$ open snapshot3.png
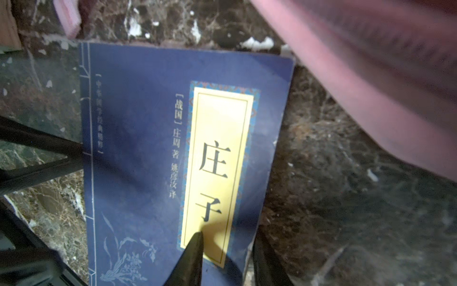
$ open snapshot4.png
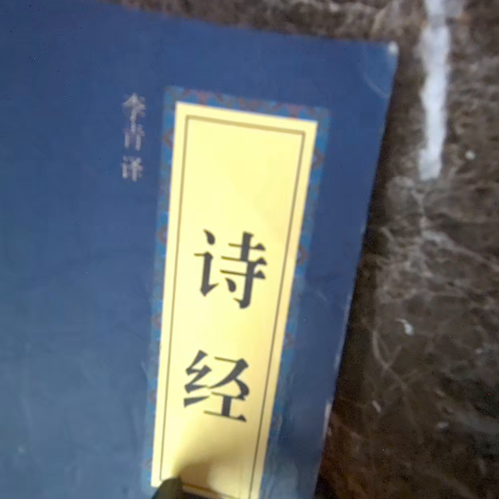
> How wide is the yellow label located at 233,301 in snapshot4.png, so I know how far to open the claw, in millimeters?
roughly 30 mm
